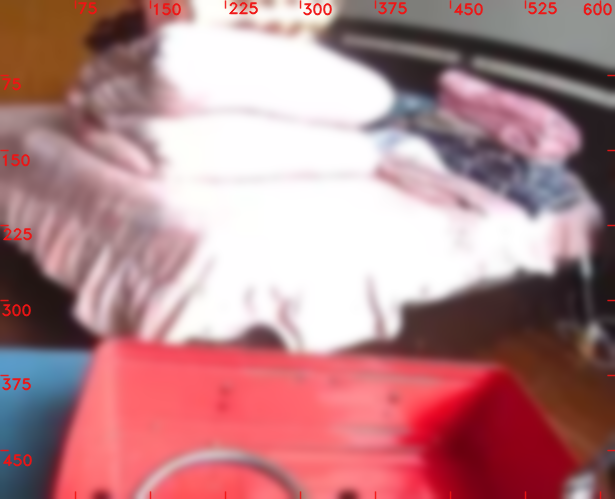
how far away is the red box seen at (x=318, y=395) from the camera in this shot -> 32.9 centimeters
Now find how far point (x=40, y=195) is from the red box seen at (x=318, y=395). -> 124.6 centimeters
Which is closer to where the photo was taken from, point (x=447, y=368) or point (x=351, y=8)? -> point (x=447, y=368)
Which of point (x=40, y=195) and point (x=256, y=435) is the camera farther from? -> point (x=40, y=195)
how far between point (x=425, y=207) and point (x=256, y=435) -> 109.8 centimeters
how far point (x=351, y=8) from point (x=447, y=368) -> 327.3 centimeters
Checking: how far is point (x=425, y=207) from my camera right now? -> 135.9 centimeters
